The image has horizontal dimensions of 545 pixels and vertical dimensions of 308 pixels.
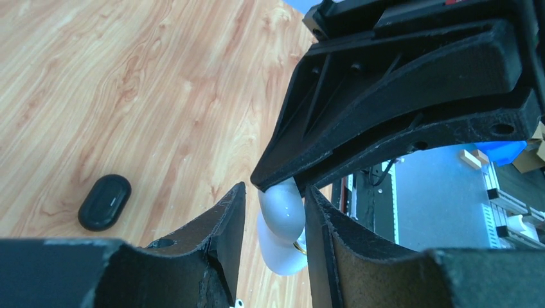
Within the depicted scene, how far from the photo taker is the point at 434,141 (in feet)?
0.413

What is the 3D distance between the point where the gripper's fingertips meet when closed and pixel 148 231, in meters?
0.253

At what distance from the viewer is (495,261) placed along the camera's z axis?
3.4cm

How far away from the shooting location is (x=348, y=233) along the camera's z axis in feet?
0.276

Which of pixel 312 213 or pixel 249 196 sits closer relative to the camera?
pixel 312 213

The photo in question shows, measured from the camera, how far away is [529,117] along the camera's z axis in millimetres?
101

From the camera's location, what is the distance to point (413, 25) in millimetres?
104

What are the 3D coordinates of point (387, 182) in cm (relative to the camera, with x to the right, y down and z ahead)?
(23.3, 5.5, 58.5)

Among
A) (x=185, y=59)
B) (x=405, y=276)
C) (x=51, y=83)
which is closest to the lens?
(x=405, y=276)

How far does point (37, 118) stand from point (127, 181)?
128 millimetres

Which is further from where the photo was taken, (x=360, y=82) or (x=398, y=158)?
(x=398, y=158)

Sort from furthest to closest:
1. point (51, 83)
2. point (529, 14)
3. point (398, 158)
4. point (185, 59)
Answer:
point (398, 158), point (185, 59), point (51, 83), point (529, 14)

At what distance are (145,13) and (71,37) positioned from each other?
0.124 meters

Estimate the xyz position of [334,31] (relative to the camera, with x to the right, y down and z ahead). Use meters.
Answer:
(0.030, -0.067, 0.147)

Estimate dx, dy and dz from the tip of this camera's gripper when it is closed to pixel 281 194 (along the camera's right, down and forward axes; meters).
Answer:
(0.003, 0.002, -0.006)

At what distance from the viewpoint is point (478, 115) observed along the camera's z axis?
10.6 cm

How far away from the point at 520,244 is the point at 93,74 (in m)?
1.033

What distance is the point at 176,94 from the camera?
0.424 meters

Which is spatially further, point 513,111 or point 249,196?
point 249,196

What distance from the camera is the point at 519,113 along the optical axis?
98 mm

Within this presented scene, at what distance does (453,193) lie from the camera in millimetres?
697

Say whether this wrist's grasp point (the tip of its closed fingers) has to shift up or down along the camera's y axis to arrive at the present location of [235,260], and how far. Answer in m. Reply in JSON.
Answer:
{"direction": "down", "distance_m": 0.021}

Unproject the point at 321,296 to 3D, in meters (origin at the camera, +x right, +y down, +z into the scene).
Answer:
(0.014, 0.044, 0.088)

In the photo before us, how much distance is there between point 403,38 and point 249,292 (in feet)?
1.161

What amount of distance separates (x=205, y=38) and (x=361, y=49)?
1.440ft

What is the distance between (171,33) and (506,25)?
483mm

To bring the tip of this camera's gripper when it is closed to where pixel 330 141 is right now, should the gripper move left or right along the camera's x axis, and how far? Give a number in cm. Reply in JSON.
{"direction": "right", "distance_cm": 2.6}
